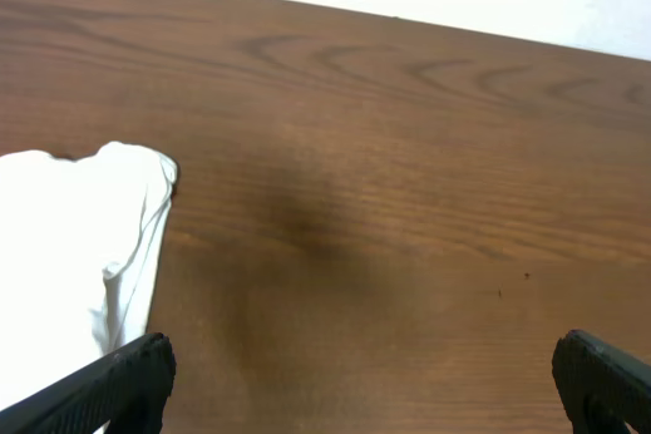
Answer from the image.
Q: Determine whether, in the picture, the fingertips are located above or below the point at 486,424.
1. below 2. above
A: 2
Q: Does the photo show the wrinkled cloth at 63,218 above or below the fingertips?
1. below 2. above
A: 2
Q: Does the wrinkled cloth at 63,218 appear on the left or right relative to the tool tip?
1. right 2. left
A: 2
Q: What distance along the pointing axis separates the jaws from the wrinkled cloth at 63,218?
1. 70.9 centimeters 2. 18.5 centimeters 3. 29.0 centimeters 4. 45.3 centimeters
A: 2
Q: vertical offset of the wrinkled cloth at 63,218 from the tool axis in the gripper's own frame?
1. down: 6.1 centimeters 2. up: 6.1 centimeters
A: 1
